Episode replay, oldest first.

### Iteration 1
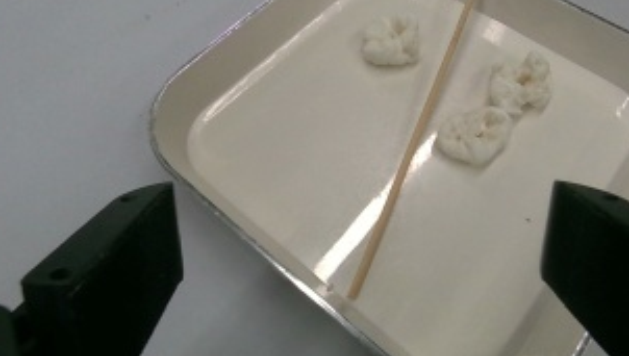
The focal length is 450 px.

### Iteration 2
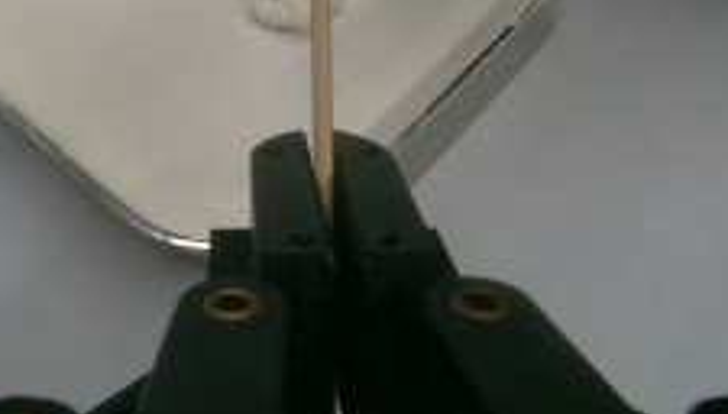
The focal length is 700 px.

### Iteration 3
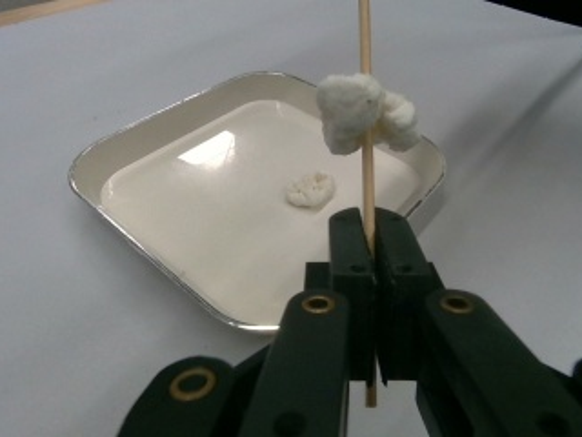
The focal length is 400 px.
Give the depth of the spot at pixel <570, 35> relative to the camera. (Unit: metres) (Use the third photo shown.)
0.372
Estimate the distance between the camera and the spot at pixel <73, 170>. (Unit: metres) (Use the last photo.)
0.197
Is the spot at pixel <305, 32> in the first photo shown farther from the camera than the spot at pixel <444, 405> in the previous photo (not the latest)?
Yep.
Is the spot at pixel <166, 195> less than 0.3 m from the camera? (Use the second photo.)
Yep.
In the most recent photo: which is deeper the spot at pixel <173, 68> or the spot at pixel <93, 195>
spot at pixel <173, 68>
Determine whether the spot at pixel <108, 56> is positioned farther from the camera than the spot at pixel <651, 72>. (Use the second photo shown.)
Nope.
